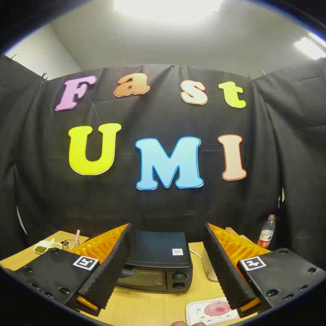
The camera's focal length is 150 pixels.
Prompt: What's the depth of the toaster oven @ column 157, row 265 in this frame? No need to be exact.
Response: roughly 11in

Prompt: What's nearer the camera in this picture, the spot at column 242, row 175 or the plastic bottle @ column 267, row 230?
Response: the plastic bottle @ column 267, row 230

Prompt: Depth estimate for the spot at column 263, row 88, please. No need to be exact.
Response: roughly 33in

